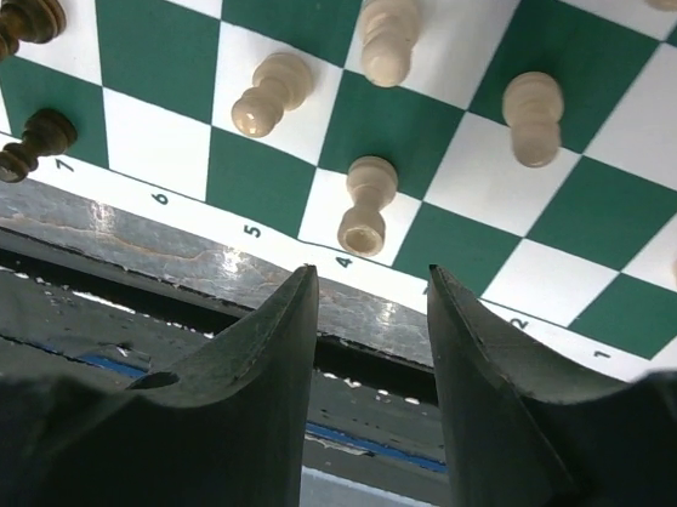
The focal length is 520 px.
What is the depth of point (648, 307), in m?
0.19
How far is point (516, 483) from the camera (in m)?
0.06
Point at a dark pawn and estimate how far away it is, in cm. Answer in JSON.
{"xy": [50, 134], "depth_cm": 17.6}
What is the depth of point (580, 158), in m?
0.15
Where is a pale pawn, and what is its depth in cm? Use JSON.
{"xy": [283, 77], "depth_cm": 14.4}
